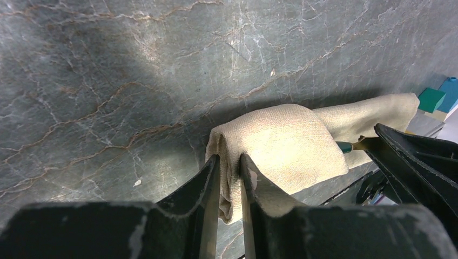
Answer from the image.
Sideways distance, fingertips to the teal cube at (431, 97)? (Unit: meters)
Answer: For the teal cube at (431, 97): 0.310 meters to the right.
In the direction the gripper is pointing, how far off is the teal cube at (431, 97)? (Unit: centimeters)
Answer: Approximately 18.3 centimeters.
